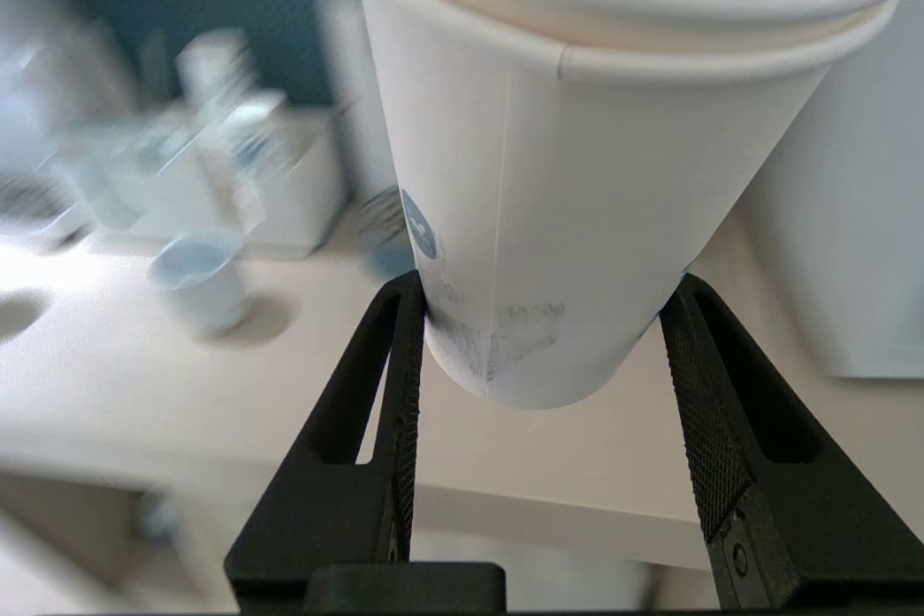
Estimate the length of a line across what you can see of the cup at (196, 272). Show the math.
True size ≈ 9.9 cm
Opposite edges: (193, 232), (201, 333)
Apparent size = sqrt((201 - 193)^2 + (333 - 232)^2) = 101 px
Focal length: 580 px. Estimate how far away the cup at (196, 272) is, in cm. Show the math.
Depth = focal length * true size / apparent size = 580 * 9.9 / 101 = 56.9 cm
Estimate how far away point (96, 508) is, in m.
0.804
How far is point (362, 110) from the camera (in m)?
0.640
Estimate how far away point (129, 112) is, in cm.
64.8
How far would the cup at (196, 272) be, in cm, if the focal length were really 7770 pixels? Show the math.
Depth = focal length * true size / apparent size = 7770 * 9.9 / 101 = 761.6 cm
